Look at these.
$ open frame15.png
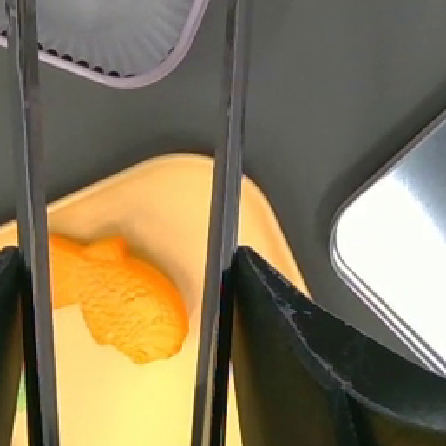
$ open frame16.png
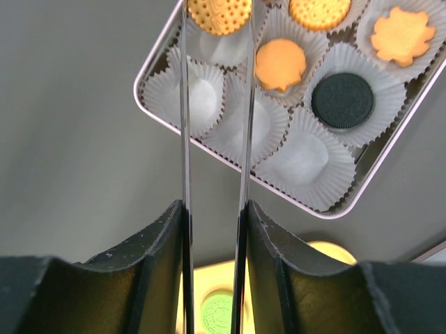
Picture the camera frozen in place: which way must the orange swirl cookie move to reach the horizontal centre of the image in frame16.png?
left
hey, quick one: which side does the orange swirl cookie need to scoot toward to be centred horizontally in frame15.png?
right
